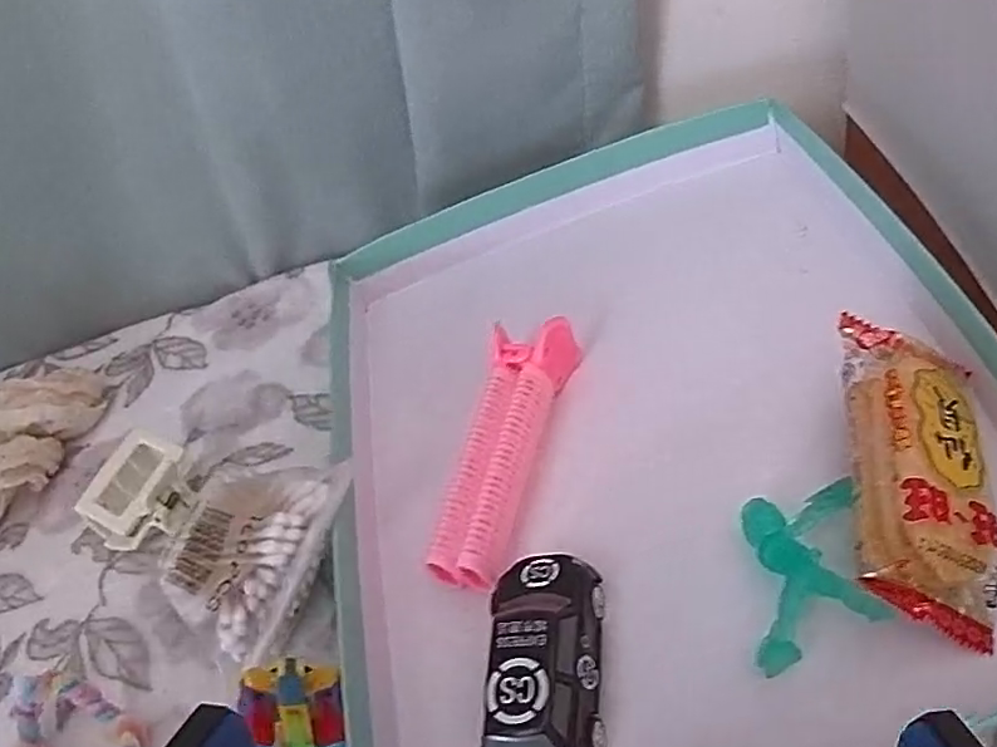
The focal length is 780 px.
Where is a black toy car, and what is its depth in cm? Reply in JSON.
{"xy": [544, 688], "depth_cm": 20.3}
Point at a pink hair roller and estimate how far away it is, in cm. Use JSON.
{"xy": [500, 468], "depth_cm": 25.9}
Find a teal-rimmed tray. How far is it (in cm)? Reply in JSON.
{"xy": [355, 607], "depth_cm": 24.8}
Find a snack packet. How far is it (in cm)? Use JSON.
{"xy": [927, 500], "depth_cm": 19.6}
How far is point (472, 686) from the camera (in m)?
0.24
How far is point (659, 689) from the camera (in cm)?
22.2
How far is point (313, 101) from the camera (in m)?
0.34
